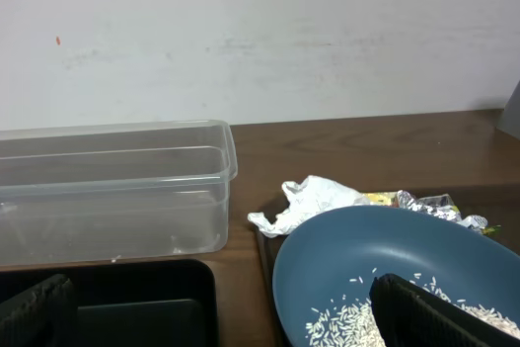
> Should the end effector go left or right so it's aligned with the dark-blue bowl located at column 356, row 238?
right
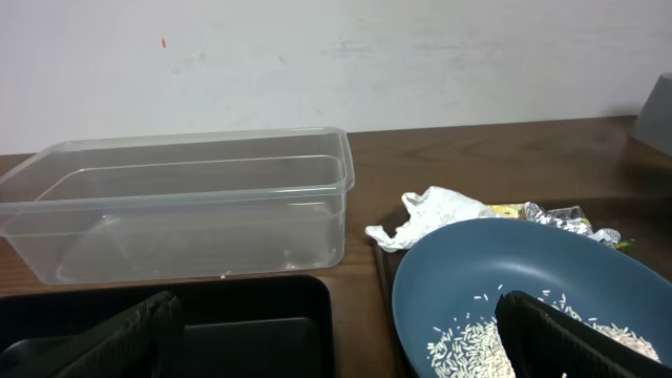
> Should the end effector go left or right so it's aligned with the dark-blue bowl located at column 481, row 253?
right
